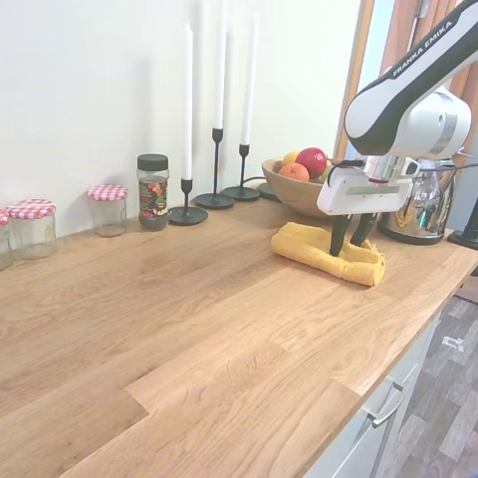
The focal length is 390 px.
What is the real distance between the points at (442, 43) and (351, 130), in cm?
14.7
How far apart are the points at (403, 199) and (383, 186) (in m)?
0.071
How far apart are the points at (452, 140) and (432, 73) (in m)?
0.139
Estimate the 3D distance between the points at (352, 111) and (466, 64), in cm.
14.7
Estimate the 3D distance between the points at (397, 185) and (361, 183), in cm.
10.2
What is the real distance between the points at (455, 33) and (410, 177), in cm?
32.8
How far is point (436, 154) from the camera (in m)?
0.569
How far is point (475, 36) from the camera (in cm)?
41.0
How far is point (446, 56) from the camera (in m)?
0.436
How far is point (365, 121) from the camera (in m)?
0.531
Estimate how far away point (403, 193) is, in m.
0.744
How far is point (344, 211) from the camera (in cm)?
69.2
